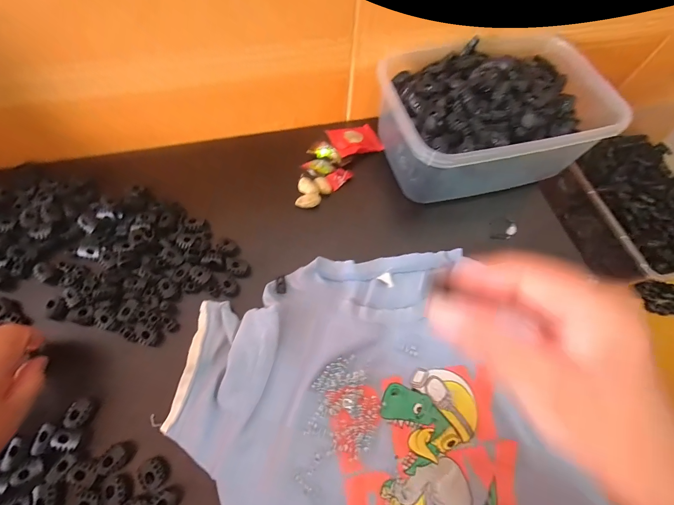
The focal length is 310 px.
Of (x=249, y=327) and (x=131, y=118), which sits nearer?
(x=249, y=327)

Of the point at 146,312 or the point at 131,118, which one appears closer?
the point at 146,312

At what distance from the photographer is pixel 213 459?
24.0 centimetres

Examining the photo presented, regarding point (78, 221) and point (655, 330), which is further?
point (655, 330)

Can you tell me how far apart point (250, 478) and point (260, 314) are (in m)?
0.127

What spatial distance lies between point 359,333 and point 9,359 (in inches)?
10.56

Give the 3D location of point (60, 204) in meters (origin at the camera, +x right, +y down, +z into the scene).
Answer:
(-0.287, -0.050, 0.321)

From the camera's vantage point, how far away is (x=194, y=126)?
385 millimetres

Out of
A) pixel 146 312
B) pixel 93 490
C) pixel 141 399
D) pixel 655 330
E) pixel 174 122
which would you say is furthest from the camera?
pixel 655 330

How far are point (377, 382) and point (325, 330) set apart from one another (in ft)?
0.217

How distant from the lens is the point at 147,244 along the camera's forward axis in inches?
12.17

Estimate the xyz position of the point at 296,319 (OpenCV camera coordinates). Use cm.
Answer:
(-3.8, 6.2, 28.4)

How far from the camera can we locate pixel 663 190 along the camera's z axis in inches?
22.97

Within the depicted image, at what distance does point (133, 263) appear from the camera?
302 mm

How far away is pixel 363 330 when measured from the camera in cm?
28.8

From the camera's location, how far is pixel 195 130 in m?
0.389

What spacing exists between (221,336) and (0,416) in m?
0.149

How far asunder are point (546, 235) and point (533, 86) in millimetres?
165

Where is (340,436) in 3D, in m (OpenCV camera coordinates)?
(0.003, 0.154, 0.254)

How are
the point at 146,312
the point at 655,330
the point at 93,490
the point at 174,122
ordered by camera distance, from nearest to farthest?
1. the point at 93,490
2. the point at 146,312
3. the point at 174,122
4. the point at 655,330

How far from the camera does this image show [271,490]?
235 millimetres

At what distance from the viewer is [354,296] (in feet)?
1.005

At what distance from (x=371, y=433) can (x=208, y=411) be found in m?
0.138
